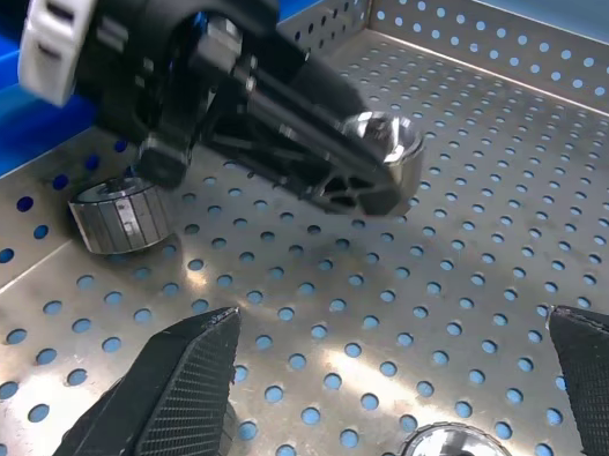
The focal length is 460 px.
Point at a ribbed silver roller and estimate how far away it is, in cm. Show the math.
Position in the image: (123, 215)
Endpoints: (81, 232), (166, 198)
Span in pixels = √((166 - 81)² + (232 - 198)²) = 92 px
True span ≈ 3.6 cm
Depth = focal length × true span / span in pixels = 460 × 3.6 / 92 = 18.0 cm
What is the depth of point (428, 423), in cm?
17.1
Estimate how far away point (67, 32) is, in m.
0.112
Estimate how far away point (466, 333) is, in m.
0.199
